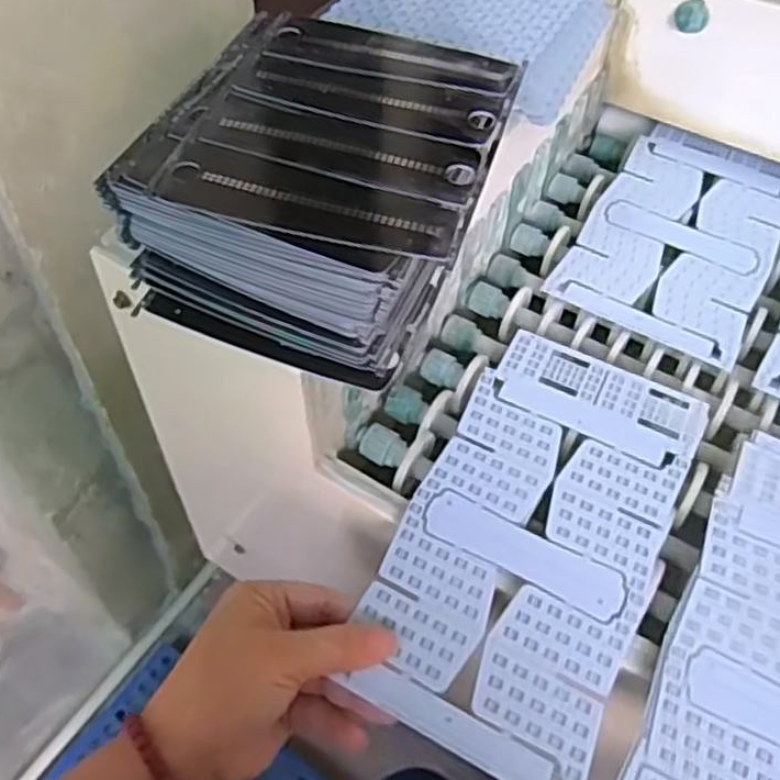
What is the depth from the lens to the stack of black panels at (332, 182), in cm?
42.8
